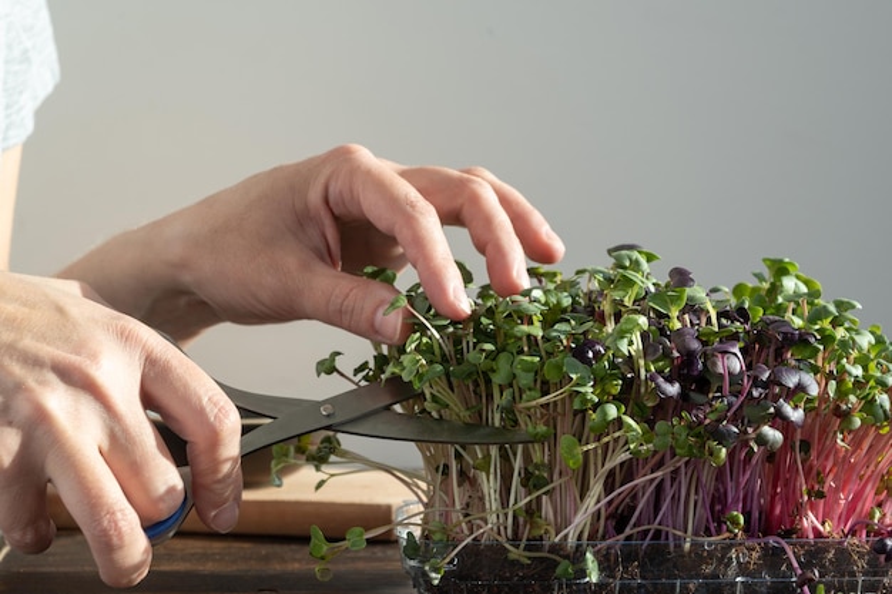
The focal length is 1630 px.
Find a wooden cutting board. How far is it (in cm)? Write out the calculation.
Location: (302, 504)
Edges: (54, 519), (413, 499)
Size in pixels = √((413 - 54)² + (519 - 499)²) = 360 px
True size ≈ 17.9 cm
Depth = focal length · true size / size in pixels = 1630 · 17.9 / 360 = 81.0 cm
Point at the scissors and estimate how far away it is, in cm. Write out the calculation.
Location: (332, 418)
Edges: (173, 455), (526, 432)
Size in pixels = √((526 - 173)² + (455 - 432)²) = 354 px
True size ≈ 13.7 cm
Depth = focal length · true size / size in pixels = 1630 · 13.7 / 354 = 63.1 cm
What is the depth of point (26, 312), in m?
0.610
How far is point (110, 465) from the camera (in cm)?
58.5
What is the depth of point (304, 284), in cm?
75.8
